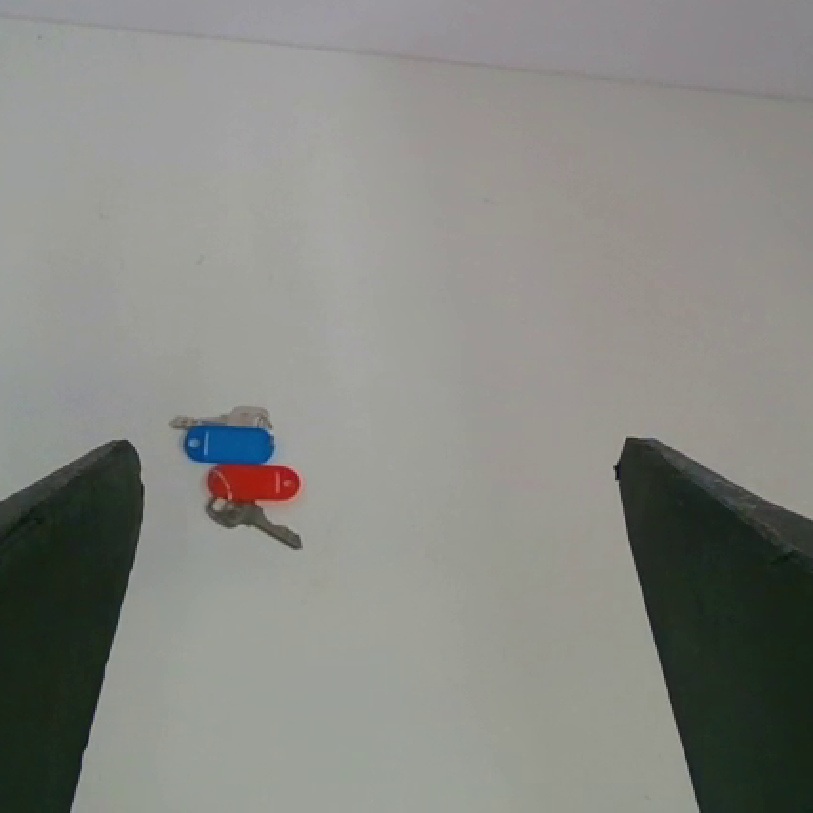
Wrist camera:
### Does the blue-tagged key at pixel (x=214, y=442) lie closer than 0.7 meters to the tips of the claw?
Yes.

